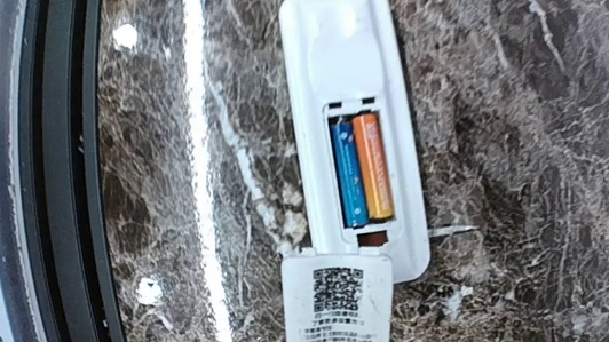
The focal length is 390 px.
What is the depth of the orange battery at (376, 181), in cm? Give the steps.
Real span ≈ 4.2 cm
Edges: (364, 115), (383, 218)
Span in pixels = √((383 - 364)² + (218 - 115)²) = 105 px
Depth = focal length · real span / span in pixels = 390 · 4.2 / 105 = 15.6 cm
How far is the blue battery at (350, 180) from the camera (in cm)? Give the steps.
Real span ≈ 4.2 cm
Edges: (341, 122), (358, 226)
Span in pixels = √((358 - 341)² + (226 - 122)²) = 105 px
Depth = focal length · real span / span in pixels = 390 · 4.2 / 105 = 15.6 cm
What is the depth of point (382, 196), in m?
0.157
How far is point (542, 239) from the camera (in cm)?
17.8
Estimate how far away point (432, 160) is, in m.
0.176
